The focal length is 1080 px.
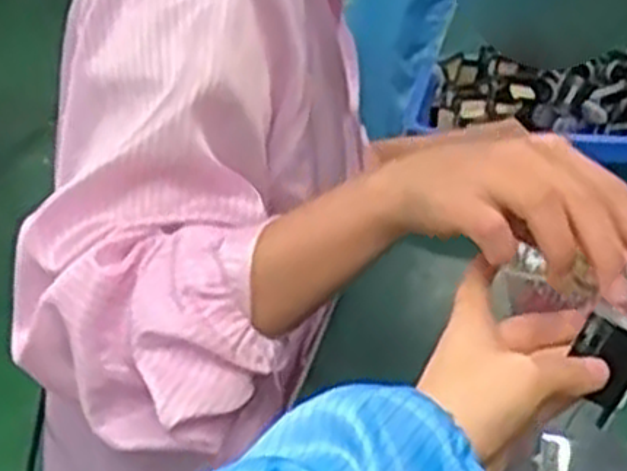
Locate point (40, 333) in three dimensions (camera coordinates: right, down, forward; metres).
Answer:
(-0.160, 0.057, 0.631)

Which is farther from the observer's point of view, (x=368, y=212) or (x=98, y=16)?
(x=98, y=16)

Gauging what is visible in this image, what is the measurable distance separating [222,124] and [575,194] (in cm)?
23.2

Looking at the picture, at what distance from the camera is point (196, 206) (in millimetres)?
649

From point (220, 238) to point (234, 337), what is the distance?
0.058m

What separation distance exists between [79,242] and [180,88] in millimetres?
109

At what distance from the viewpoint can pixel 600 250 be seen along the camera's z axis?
0.469 meters

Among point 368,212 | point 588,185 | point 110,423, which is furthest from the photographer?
point 110,423

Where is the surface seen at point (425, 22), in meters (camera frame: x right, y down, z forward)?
(0.233, -0.443, 2.277)

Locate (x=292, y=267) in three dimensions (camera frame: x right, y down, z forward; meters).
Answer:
(-0.011, 0.017, 0.563)

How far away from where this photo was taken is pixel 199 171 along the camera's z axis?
63.2 centimetres

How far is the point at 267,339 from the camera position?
60.0cm

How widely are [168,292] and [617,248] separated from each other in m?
0.241

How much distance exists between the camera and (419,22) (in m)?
2.273

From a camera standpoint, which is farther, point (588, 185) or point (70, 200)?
point (70, 200)

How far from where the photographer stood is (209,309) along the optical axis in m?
0.583

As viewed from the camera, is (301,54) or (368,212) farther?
(301,54)

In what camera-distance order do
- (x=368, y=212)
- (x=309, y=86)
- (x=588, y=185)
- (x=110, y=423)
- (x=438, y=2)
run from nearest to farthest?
(x=588, y=185) → (x=368, y=212) → (x=110, y=423) → (x=309, y=86) → (x=438, y=2)

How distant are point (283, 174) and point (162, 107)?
106 millimetres

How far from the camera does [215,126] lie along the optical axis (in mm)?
625

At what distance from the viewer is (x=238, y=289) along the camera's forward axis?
0.588m

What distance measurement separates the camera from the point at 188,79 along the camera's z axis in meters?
0.609

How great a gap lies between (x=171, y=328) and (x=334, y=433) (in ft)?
0.620
